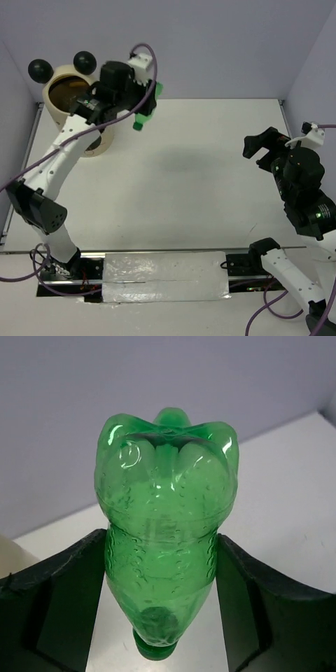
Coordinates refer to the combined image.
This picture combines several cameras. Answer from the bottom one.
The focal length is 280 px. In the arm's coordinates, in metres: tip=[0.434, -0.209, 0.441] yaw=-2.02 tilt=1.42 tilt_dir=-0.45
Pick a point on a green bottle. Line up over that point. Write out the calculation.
Green bottle: at (166, 511)
Where the gripper would land: (160, 537)
Gap right in the image: about 0.004 m
Gap up in the image: about -0.009 m (as if seen from straight overhead; perspective puts the point's pixel above the landing spot)
Image right, in the arm's axes = (cos(yaw), sin(yaw)) = (cos(-2.02), sin(-2.02)) = (-0.434, -0.901)
Image up, in the arm's axes = (-sin(yaw), cos(yaw)) = (0.901, -0.434)
Move = gap right * image right + gap up * image up = 0.004 * (-0.434, -0.901) + (-0.009) * (0.901, -0.434) = (-0.010, 0.000) m
New position = tip + move = (0.434, -0.209) + (-0.010, 0.000) = (0.424, -0.209) m
Distance to move = sqrt((-0.010)^2 + 0.000^2) = 0.010 m
Lined up before moving (within 0.02 m)? 0.010 < 0.02, so yes
